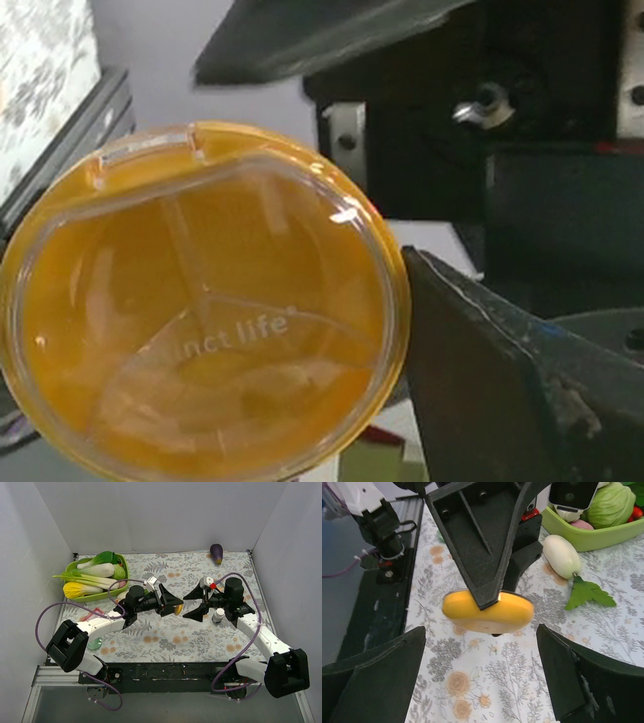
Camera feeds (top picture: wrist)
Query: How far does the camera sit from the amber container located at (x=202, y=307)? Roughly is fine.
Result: 5 inches from the camera.
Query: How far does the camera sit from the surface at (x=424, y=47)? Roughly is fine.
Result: 8 inches from the camera.
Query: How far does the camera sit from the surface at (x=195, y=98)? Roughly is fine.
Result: 29 inches from the camera.
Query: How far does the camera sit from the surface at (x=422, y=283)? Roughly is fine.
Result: 5 inches from the camera.
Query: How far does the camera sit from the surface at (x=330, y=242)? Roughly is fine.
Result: 5 inches from the camera.
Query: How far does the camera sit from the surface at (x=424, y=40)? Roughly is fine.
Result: 8 inches from the camera.
